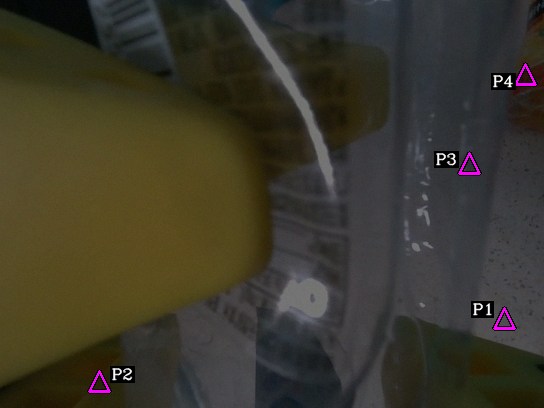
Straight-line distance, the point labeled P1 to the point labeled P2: 12.0 inches.
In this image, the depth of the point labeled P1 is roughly 10.4 inches.
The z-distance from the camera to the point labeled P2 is 2.4 inches.
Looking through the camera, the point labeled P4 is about 10.7 inches away.
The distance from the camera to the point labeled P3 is 12.5 inches.
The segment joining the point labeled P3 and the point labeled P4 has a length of 3.3 inches.
